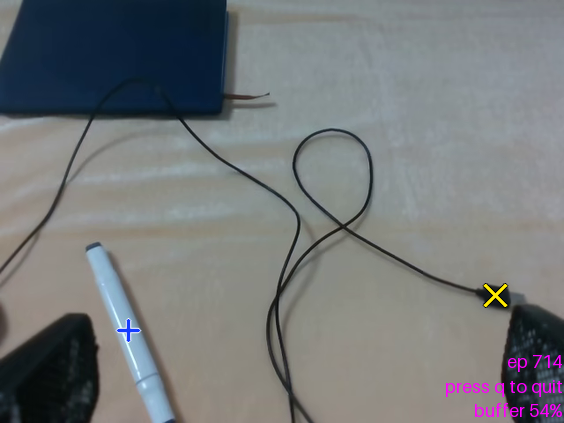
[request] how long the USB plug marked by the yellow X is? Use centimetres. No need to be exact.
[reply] 4 centimetres
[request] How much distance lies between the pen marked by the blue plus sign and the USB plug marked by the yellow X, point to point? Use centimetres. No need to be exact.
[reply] 26 centimetres
